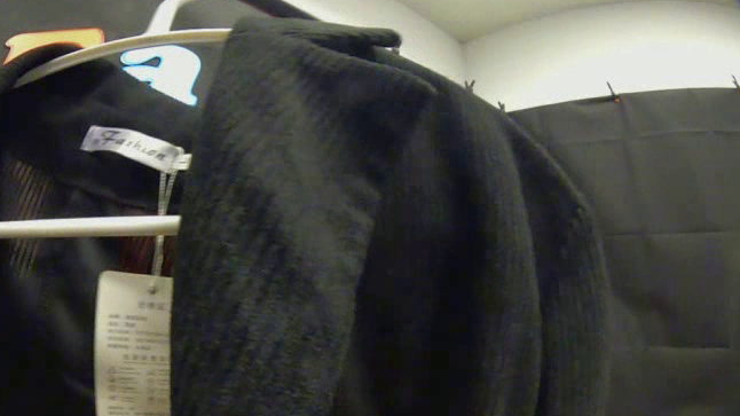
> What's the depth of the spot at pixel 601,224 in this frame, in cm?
109.0 cm.
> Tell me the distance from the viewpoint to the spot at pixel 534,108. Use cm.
142.9 cm.
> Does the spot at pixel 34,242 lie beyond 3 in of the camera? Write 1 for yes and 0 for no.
1
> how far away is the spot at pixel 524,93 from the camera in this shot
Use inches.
78.6 in.
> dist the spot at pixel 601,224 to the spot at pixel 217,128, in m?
1.312 m.
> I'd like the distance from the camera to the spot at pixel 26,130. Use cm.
13.2 cm.
